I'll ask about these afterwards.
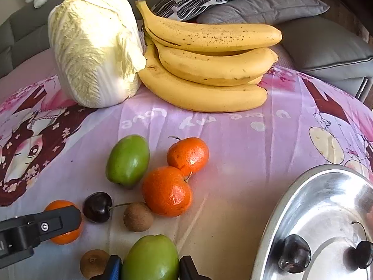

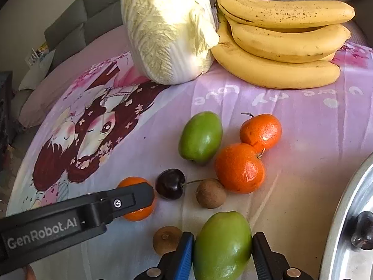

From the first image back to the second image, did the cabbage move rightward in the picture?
Yes
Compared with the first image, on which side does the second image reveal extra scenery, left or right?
Left
